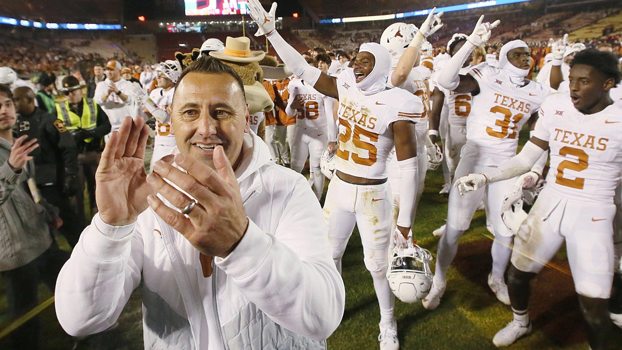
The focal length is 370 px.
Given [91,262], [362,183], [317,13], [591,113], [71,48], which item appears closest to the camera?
[91,262]

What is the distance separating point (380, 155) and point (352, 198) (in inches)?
10.8

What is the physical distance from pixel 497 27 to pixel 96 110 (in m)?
3.14

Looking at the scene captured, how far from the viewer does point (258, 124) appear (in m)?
2.06

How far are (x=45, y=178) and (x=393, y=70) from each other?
2.44 meters

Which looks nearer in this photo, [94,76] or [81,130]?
[81,130]

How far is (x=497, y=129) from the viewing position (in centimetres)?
205

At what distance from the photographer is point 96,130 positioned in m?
3.16

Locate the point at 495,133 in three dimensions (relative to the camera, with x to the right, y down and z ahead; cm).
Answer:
(104, -24, 206)

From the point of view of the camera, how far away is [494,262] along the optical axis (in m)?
2.25

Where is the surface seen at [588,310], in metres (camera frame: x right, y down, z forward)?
(1.33, 0.65, 1.76)

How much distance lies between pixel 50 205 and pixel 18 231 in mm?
395

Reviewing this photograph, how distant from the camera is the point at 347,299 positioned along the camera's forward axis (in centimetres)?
231

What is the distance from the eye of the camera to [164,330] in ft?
3.30

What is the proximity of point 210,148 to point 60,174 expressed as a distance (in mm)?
2385

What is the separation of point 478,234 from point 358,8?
164cm

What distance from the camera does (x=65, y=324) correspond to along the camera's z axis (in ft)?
2.65

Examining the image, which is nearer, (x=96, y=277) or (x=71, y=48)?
(x=96, y=277)

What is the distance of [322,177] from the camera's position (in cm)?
359

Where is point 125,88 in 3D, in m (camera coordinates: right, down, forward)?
(-2.35, -1.10, 4.65)

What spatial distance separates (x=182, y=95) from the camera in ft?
2.80

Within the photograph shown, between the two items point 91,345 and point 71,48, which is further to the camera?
point 71,48

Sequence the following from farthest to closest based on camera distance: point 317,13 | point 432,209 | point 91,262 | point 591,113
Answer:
point 432,209
point 317,13
point 591,113
point 91,262
